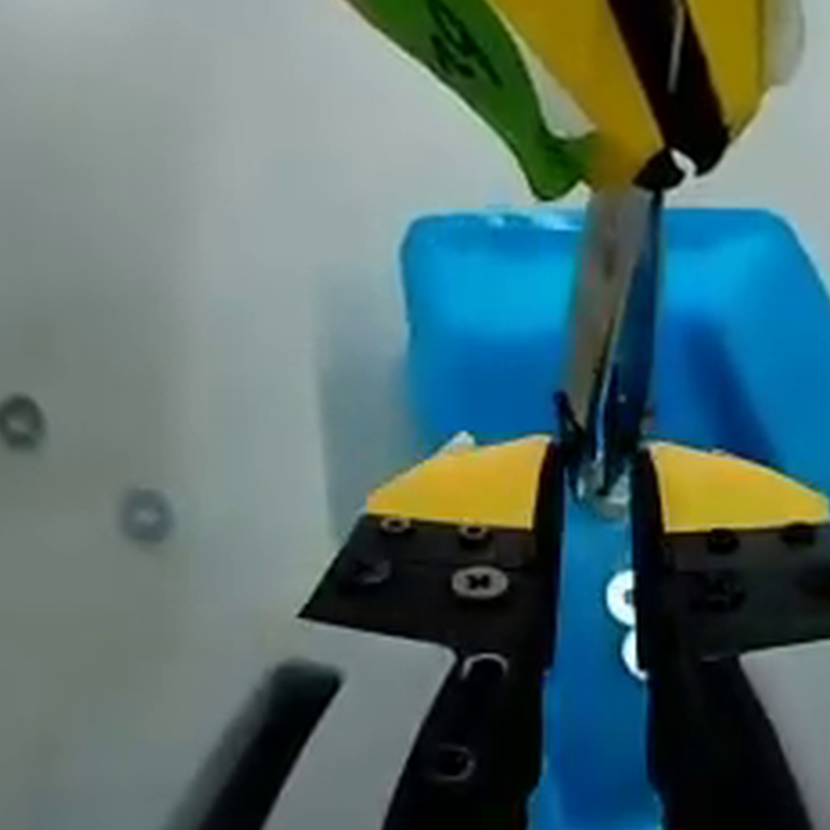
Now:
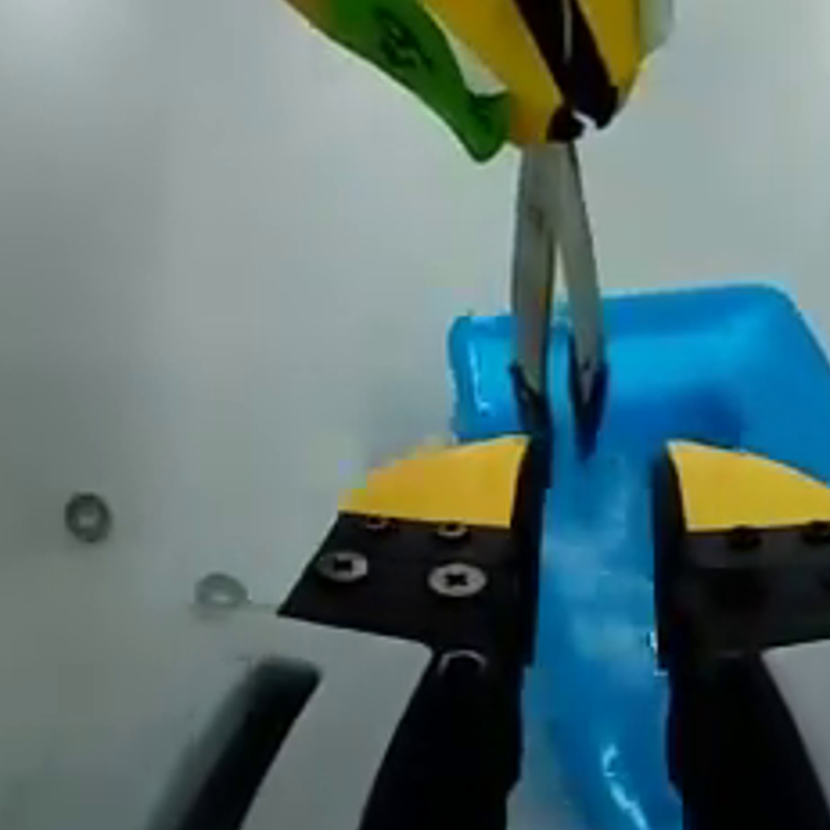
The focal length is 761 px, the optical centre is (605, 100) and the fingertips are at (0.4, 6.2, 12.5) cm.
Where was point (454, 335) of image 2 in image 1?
[411, 241]
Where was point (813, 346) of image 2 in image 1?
[817, 284]
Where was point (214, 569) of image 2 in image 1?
[145, 486]
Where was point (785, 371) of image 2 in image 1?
[782, 309]
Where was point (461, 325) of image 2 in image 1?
[422, 228]
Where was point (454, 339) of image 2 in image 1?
[399, 243]
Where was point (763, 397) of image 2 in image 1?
[756, 334]
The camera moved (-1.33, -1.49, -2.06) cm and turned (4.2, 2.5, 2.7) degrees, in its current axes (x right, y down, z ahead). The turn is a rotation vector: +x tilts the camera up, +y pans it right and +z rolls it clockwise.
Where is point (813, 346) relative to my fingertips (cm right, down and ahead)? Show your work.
Match in image 1: (817, 284)
Lens distortion: too large to triangulate
Depth ≈ 24.1 cm
Right of the camera ≈ 7.0 cm
Down from the camera ≈ 8.3 cm
Offset = (right, down, depth) - fingertips = (7.0, 8.3, 24.1) - (0.4, 6.2, 12.5) = (6.6, 2.1, 11.6) cm
Would closing now pinch that exact spot? no
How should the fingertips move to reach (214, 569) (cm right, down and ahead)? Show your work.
Match in image 1: (145, 486)
Lens distortion: too large to triangulate
Depth ≈ 16.6 cm
Right of the camera ≈ -11.2 cm
Down from the camera ≈ 13.4 cm
Offset = (right, down, depth) - fingertips = (-11.2, 13.4, 16.6) - (0.4, 6.2, 12.5) = (-11.6, 7.2, 4.1) cm
Would closing now pinch that exact spot? no
